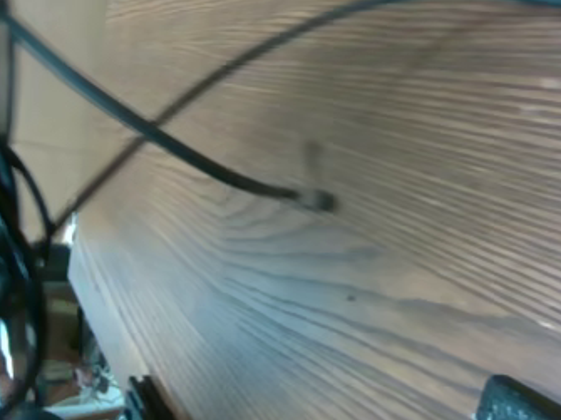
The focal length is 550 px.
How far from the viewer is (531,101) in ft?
0.649

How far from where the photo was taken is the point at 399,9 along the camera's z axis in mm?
256

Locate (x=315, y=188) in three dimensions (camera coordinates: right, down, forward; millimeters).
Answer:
(18, -12, 298)

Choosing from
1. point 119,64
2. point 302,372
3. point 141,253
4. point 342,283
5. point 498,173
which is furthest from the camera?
point 119,64

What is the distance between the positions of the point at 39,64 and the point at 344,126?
60.7 cm

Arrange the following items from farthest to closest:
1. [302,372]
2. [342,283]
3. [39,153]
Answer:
1. [39,153]
2. [302,372]
3. [342,283]

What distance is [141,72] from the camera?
0.584m

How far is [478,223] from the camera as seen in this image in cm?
21.2

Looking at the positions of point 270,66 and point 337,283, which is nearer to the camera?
point 337,283

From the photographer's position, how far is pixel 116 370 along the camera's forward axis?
0.572 metres

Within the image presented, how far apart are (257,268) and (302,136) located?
0.089m

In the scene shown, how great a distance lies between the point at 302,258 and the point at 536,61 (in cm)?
15.2

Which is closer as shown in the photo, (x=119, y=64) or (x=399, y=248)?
(x=399, y=248)

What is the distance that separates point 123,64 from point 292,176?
417 mm

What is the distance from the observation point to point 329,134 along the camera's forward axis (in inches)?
11.53

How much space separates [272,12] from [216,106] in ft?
0.287

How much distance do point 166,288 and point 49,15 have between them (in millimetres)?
482

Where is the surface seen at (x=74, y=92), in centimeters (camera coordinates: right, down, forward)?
(-30.3, -17.3, 76.9)

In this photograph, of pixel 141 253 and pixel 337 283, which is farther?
pixel 141 253

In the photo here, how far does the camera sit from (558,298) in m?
0.185

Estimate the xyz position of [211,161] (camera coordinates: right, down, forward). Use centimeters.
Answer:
(-5.0, -3.5, 38.6)

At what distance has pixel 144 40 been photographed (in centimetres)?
58.2

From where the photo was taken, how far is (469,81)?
221mm
